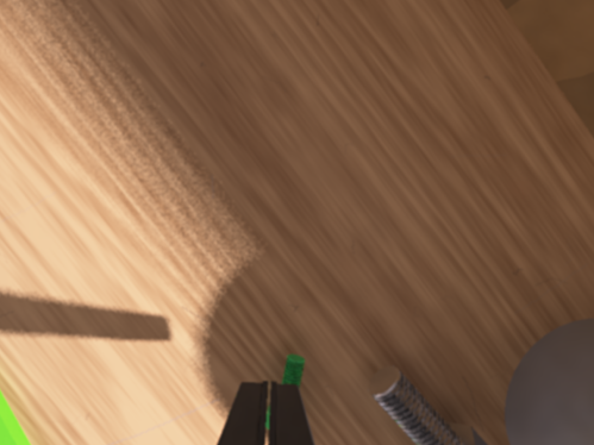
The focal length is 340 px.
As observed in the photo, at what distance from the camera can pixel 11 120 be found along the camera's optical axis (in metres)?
0.134

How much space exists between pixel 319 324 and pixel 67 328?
0.355 feet

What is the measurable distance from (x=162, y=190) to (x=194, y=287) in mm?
44

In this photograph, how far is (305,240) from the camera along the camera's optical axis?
14.9cm

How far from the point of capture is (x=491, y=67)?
160mm

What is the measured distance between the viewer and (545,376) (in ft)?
0.482

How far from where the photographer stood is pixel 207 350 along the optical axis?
144 mm

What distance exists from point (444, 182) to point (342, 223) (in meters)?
0.049

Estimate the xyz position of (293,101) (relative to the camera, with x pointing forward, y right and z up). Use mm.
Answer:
(149, -2, 52)

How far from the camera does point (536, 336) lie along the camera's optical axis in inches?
6.38

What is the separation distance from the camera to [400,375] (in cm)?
13.9

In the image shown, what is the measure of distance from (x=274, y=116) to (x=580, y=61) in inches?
14.29

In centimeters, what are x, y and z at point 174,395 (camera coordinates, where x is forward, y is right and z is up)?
(14.2, -5.4, -7.6)

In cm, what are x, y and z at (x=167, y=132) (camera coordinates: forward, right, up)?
(14.2, -5.6, 3.8)

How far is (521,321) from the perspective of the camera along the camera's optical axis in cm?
16.1

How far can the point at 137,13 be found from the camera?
0.141m
